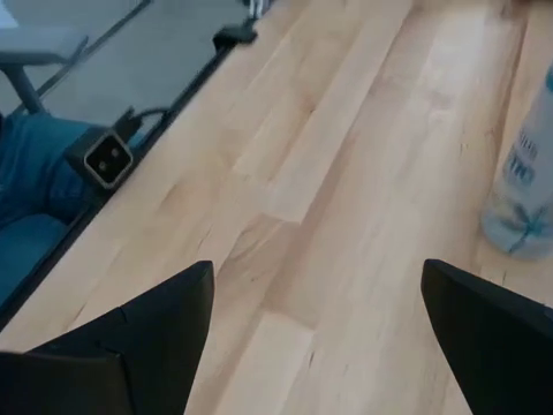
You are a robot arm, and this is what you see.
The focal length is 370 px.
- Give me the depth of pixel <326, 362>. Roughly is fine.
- ~25 centimetres
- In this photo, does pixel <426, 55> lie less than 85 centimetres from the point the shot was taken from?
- yes
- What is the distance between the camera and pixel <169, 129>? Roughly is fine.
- ~42 centimetres
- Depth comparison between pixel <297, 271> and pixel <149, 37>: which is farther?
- pixel <149, 37>
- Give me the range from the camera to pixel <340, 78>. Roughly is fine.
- ~42 centimetres
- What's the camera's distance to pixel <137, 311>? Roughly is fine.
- ~7 centimetres
